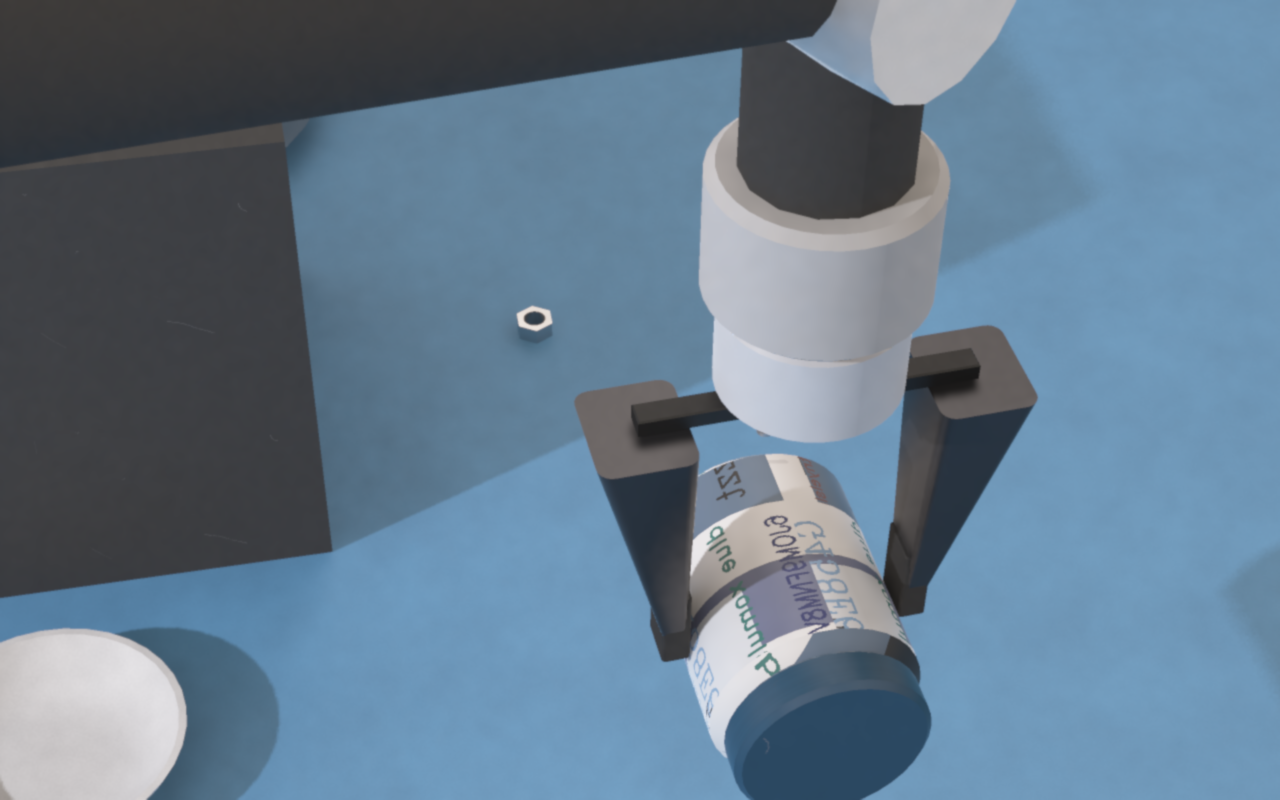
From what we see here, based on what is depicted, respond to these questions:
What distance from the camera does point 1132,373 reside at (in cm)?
104.0

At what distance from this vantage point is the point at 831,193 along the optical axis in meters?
0.55

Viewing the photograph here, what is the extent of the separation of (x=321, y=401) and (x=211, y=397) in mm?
146

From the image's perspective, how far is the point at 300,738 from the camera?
871mm

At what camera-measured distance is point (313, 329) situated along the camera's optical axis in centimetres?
105.4

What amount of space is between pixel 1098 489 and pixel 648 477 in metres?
0.43

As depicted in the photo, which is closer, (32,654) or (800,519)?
(800,519)

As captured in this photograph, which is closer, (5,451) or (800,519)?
(800,519)

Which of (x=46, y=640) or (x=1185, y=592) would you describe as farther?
(x=1185, y=592)

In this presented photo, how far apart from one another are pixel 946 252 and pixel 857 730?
489 mm

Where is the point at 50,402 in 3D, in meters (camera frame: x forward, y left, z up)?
(0.857, 0.233, -0.001)

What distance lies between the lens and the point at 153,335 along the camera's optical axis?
33.25 inches

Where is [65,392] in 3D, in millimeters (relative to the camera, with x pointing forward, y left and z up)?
(855, 226, 3)

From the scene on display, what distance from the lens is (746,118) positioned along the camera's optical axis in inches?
21.64

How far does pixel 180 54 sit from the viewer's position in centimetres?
35.4

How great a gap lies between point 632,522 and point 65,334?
312 mm

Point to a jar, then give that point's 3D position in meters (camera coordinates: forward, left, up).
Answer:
(797,637), at (0.653, -0.047, -0.071)

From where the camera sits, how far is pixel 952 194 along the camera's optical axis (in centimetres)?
114.1
